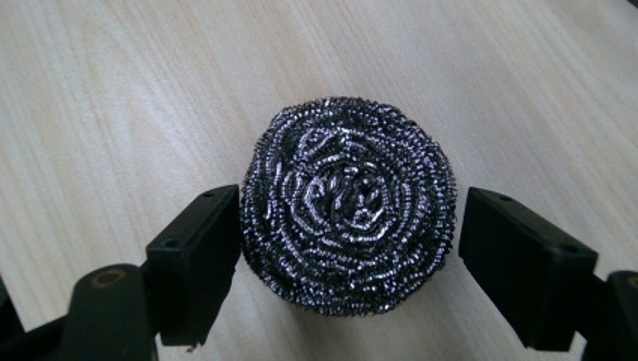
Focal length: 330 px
What would you say the width of the round steel scouring ball at (348, 200) is?
Options: 5.3cm | 21.7cm | 10.7cm
Answer: 5.3cm
